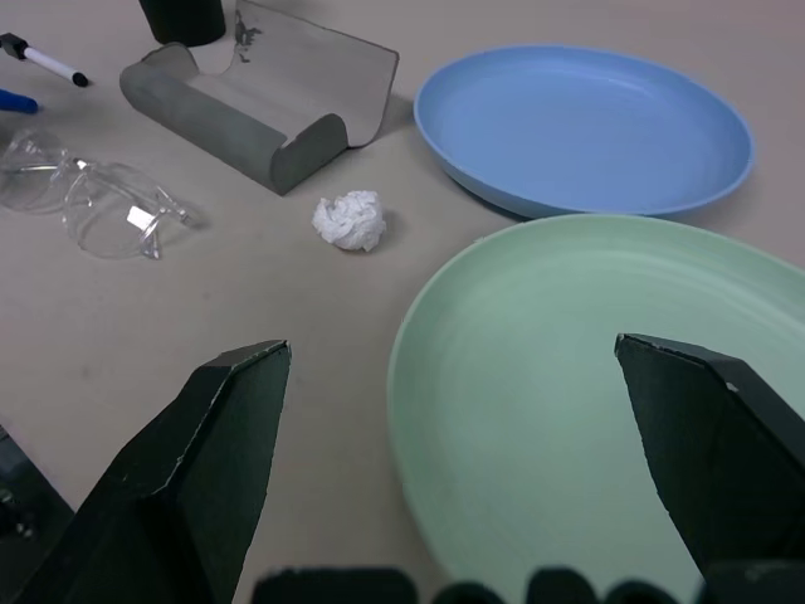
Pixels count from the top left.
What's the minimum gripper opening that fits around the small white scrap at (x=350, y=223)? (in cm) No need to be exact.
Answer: 3 cm or so.
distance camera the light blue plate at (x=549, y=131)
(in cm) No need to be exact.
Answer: Roughly 32 cm from the viewpoint.
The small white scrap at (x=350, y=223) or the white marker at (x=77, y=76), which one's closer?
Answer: It looks like the small white scrap is nearer.
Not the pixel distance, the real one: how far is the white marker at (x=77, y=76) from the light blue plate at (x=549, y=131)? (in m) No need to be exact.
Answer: Around 0.33 m.
